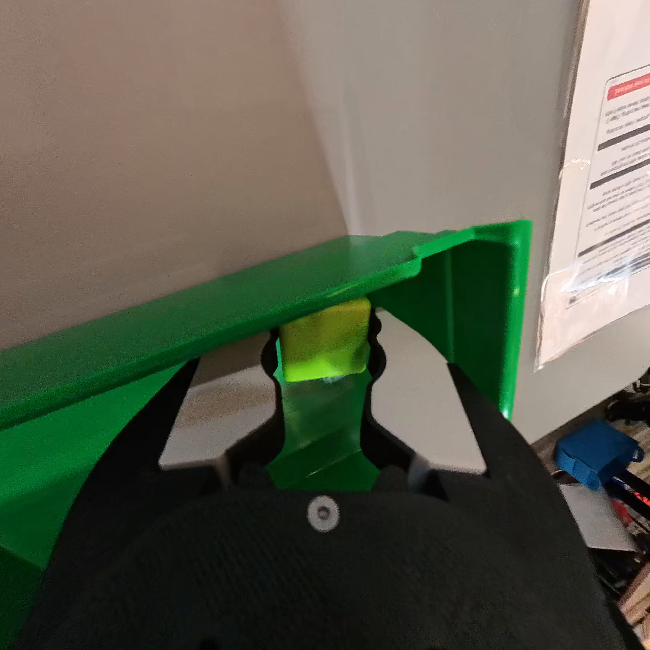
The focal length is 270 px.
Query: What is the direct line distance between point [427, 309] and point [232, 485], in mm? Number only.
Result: 102
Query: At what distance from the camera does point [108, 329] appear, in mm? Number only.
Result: 99
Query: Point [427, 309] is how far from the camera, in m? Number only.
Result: 0.126
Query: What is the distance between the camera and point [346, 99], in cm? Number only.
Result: 13.8
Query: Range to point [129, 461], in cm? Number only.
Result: 6.2
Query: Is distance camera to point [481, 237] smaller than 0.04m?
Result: no
